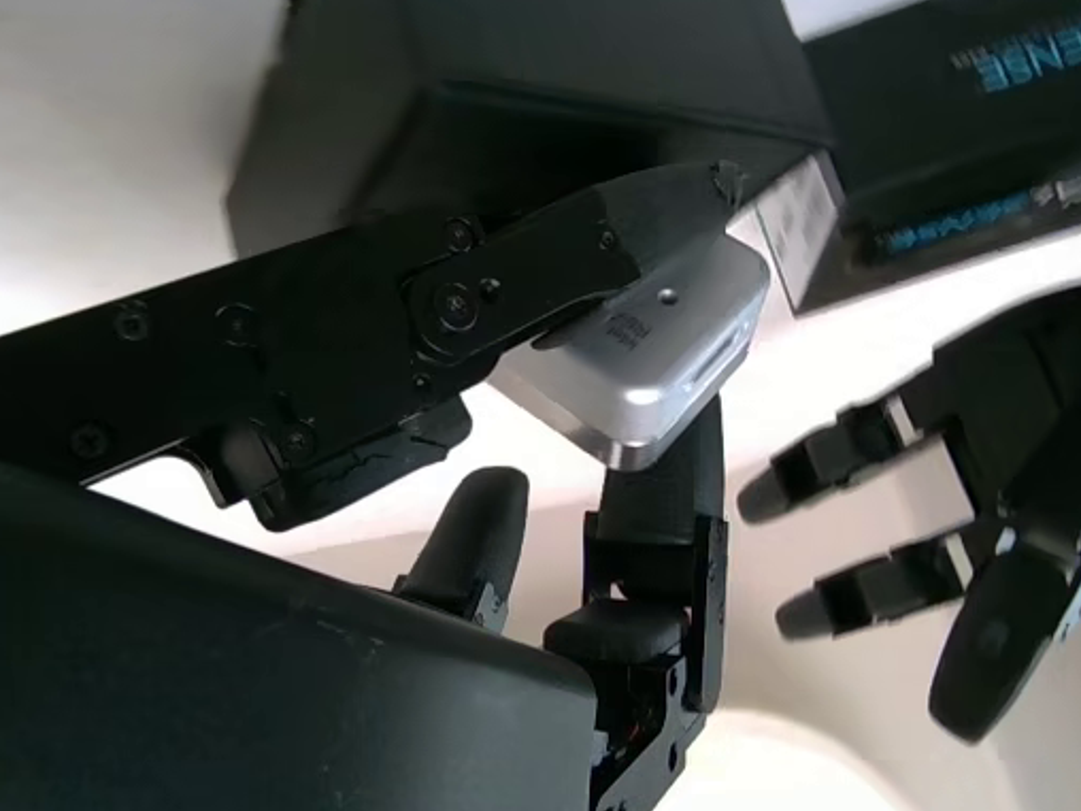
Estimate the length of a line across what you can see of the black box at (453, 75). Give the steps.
Physical span ≈ 10.0 cm
Edges: (258, 103), (791, 27)
Span in the image = √((791 − 258)² + (103 − 27)²) = 538 px
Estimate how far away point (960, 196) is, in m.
0.199
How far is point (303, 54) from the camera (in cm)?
13.7
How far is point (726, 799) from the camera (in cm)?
109.5
